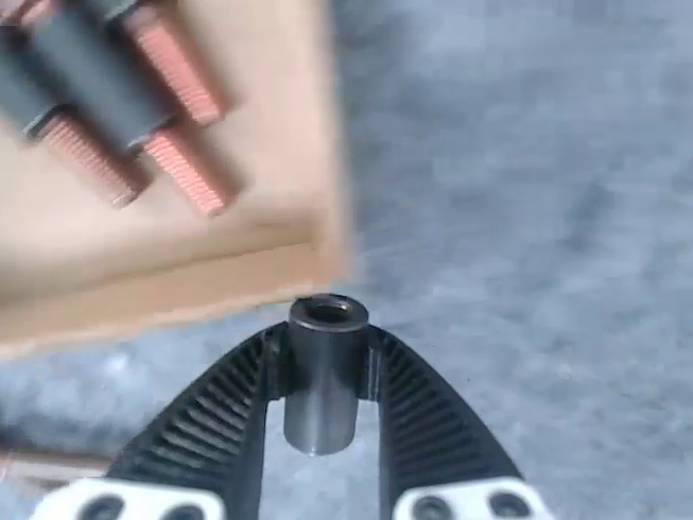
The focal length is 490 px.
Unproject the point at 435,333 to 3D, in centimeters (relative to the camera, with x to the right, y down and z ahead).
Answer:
(3.1, 2.5, 16.1)

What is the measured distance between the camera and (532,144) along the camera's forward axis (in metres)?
0.142

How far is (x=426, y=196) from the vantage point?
14.8 cm

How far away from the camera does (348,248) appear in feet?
0.508

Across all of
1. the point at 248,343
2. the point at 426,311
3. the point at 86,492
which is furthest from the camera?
the point at 426,311

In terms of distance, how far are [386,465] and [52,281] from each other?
138mm

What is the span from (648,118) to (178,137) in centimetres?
13.5

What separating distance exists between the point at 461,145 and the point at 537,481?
0.403 ft

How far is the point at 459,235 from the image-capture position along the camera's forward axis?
151 mm

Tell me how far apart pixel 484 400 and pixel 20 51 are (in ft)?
0.582

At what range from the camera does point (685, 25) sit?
0.428ft

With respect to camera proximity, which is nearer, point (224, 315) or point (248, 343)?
point (248, 343)

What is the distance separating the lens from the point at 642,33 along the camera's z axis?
0.433 feet

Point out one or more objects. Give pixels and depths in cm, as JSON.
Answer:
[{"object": "sleeve", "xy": [323, 392], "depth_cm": 11.4}]

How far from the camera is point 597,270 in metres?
0.151

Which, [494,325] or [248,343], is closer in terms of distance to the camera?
[248,343]

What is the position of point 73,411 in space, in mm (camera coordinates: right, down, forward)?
(-99, 57, 181)

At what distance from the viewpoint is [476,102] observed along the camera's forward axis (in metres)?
0.140
